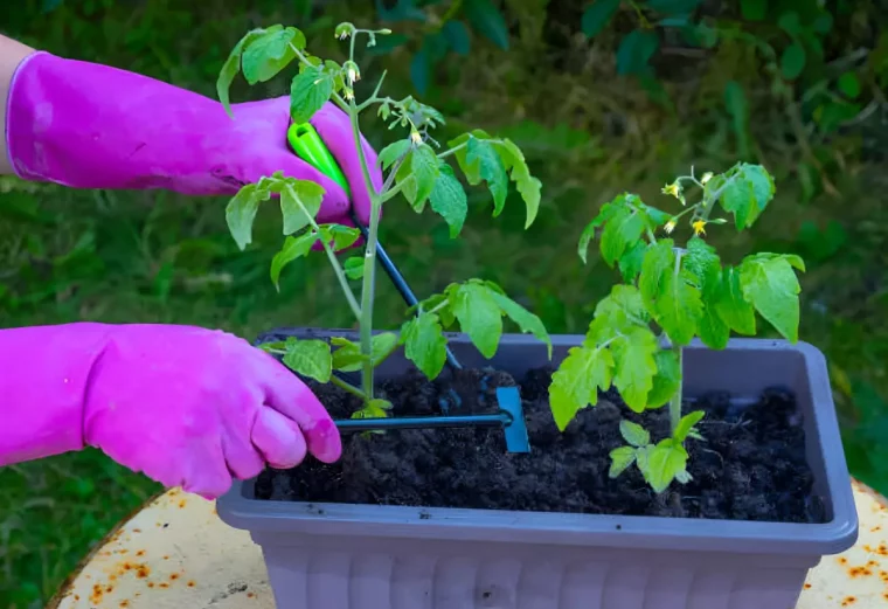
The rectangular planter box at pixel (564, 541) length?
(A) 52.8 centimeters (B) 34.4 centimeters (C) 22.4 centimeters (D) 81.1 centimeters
(B) 34.4 centimeters
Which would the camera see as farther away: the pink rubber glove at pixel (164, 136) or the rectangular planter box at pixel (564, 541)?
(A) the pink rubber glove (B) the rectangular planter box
(A) the pink rubber glove
